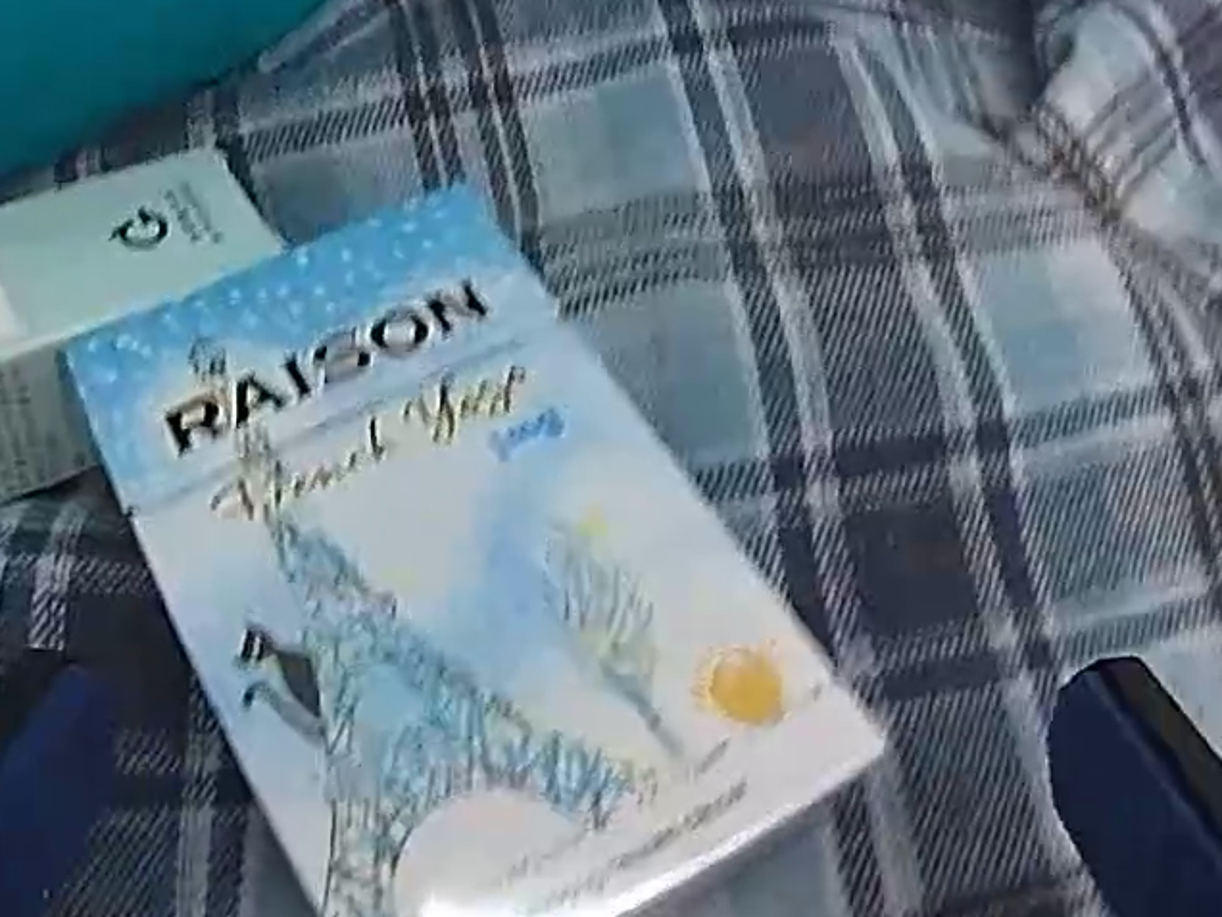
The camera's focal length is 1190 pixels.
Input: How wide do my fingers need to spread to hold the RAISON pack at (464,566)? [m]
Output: Something like 0.053 m.
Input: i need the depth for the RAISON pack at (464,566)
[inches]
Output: Looks like 4.6 in.
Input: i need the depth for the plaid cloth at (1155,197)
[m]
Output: I'd say 0.193 m.
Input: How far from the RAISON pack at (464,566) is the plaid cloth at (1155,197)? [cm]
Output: Somewhere around 14.7 cm.
